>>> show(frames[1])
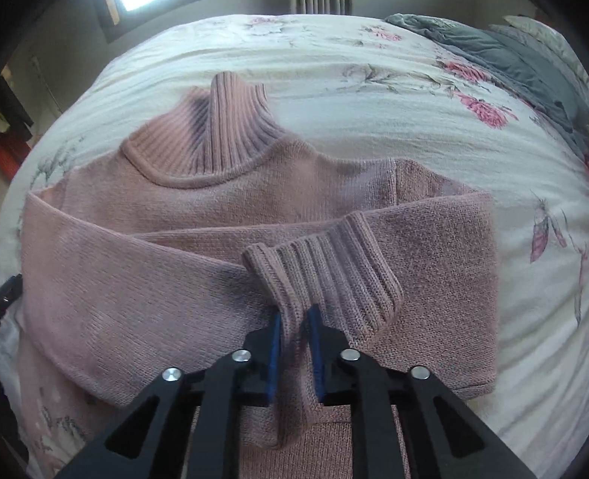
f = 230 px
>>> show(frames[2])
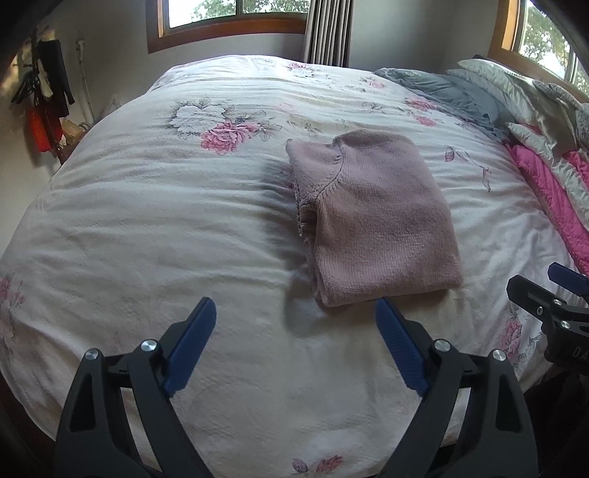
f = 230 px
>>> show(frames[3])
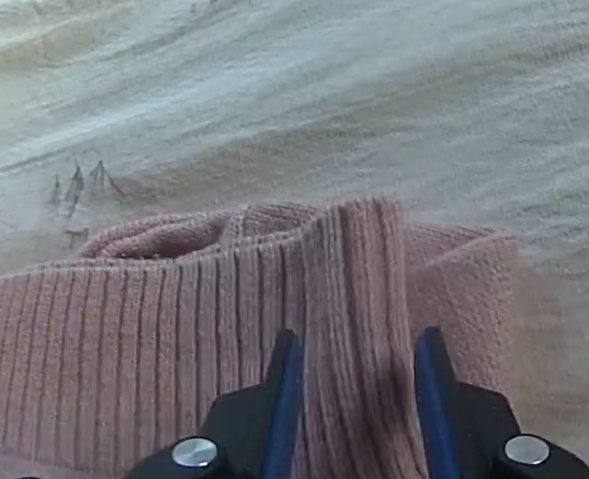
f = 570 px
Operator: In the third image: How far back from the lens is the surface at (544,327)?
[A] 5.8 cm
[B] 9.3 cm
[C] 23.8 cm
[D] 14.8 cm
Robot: [D]
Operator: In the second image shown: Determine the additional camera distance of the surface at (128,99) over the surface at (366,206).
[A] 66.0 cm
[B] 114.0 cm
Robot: [B]
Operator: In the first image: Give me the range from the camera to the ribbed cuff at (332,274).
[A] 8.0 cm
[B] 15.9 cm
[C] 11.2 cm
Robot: [C]
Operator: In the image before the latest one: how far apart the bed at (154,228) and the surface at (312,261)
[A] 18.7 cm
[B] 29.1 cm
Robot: [A]
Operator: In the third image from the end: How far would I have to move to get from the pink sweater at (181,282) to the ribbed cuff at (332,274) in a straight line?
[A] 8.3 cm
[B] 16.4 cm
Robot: [A]
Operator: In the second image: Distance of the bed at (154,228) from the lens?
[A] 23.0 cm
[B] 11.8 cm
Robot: [A]
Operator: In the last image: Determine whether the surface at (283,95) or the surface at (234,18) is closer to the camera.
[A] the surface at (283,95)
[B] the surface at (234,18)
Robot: [A]
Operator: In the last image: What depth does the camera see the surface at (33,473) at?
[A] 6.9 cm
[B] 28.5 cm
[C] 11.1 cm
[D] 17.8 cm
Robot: [D]
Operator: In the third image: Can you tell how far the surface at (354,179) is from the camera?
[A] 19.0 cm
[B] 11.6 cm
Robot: [A]
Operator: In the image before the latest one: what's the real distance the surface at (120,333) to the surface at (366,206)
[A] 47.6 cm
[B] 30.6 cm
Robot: [B]
